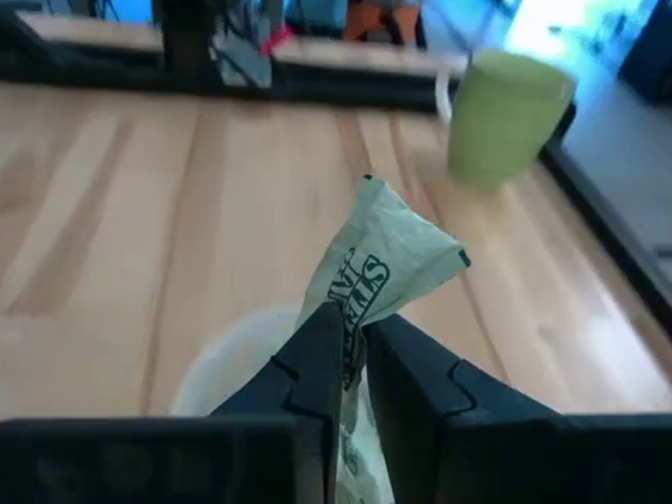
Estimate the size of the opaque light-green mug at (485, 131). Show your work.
True size ≈ 11.1 cm
Opposite edges: (465, 180), (517, 55)
Apparent size = √((517 − 465)² + (180 − 55)²) = 135 px
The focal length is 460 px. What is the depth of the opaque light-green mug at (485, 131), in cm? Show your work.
Depth = focal length × true size ÷ apparent size = 460 × 11.1 ÷ 135 = 37.8 cm
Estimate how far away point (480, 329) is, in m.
0.303
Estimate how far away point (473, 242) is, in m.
0.366
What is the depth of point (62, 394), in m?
0.237
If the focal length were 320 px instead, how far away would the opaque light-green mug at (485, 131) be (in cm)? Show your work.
Depth = focal length × true size ÷ apparent size = 320 × 11.1 ÷ 135 = 26.3 cm
